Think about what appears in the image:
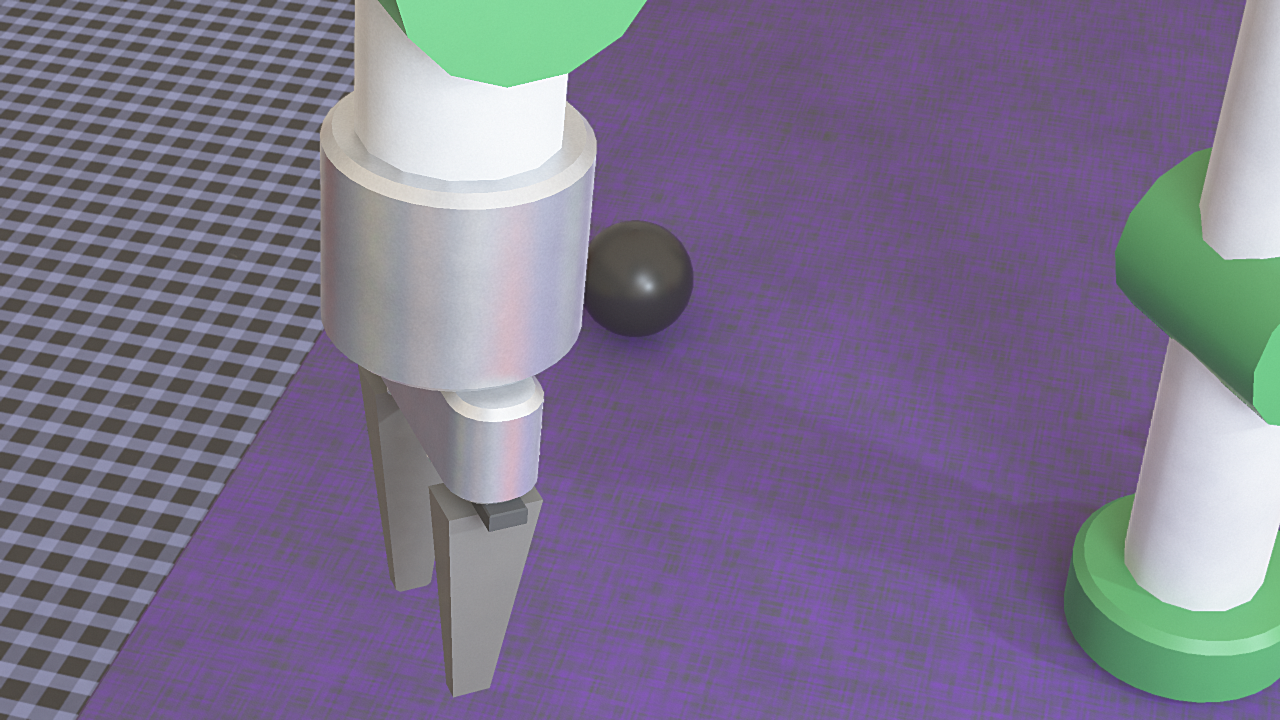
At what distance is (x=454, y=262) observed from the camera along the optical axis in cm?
53.5

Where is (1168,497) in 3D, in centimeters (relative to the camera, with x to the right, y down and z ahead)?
(20.4, 5.3, 79.9)

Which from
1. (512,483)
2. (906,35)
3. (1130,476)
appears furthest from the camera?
(906,35)

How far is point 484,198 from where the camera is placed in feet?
1.73

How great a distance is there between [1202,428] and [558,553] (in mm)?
281

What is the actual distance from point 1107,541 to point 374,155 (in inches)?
16.91

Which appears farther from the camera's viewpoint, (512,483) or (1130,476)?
(1130,476)

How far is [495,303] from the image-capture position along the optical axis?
545 mm

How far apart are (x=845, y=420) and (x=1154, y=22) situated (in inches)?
17.15

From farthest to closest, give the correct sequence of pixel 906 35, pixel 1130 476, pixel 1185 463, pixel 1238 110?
pixel 906 35
pixel 1130 476
pixel 1185 463
pixel 1238 110

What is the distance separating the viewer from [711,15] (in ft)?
4.14

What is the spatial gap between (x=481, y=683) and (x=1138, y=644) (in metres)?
0.31

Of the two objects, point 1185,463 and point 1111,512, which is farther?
point 1111,512

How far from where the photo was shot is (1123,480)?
0.94m

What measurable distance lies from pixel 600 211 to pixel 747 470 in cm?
21.7

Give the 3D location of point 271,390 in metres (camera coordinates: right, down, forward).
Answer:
(-0.383, 0.032, 2.146)

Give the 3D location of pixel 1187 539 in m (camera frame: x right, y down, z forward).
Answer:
(0.213, 0.070, 0.803)

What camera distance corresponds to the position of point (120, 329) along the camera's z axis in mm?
2224

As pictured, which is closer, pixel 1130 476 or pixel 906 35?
pixel 1130 476

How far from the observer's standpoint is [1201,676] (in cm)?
81.7

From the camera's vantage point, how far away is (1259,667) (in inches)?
32.27

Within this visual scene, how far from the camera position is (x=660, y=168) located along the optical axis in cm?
112.9

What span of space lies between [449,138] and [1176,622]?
1.391ft
